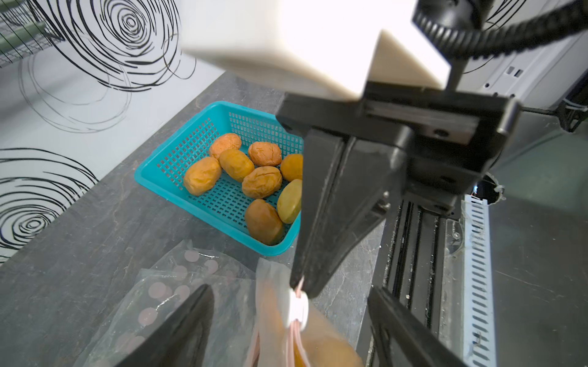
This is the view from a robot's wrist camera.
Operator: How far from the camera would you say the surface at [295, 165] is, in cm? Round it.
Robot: 43 centimeters
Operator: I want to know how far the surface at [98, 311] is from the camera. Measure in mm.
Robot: 363 millimeters
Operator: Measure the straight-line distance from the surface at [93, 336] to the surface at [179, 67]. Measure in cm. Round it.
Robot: 68 centimeters
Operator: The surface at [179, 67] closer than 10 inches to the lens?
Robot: no
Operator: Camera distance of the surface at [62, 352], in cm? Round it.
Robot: 33 centimeters
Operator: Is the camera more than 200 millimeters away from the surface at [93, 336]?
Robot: yes
